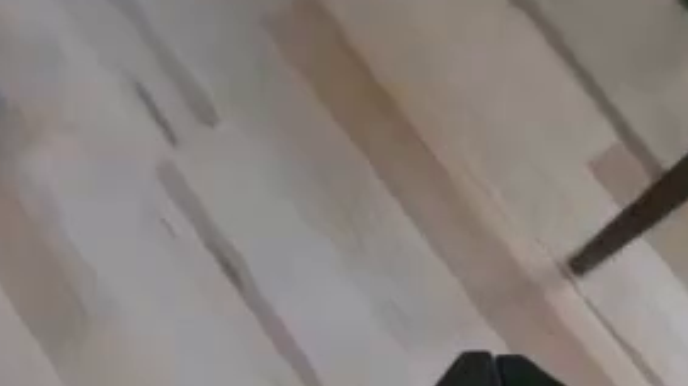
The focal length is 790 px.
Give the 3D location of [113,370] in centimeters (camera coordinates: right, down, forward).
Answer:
(-10.7, 8.4, 37.6)

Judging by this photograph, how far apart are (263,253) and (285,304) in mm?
27

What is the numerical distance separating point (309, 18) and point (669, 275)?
0.729 ft

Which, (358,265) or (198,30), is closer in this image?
(358,265)

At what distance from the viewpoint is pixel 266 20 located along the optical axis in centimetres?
41.4

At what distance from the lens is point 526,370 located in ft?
0.314

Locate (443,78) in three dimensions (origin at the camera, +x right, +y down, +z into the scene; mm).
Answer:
(51, -57, 401)

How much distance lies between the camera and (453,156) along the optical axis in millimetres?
391

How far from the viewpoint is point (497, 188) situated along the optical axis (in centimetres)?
38.5

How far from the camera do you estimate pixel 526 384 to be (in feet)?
0.296

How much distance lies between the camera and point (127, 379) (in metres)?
0.374

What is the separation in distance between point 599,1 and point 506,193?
115mm

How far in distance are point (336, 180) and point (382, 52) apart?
0.233 ft

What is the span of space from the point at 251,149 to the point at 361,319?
10.0 centimetres

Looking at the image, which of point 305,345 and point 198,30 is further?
point 198,30

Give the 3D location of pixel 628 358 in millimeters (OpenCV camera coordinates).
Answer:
(136, 79, 361)

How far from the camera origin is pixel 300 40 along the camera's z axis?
41.1 centimetres

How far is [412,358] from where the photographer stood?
36.8cm

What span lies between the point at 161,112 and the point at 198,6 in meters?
0.059

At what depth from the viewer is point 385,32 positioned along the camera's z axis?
409 millimetres

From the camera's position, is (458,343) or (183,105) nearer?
(458,343)
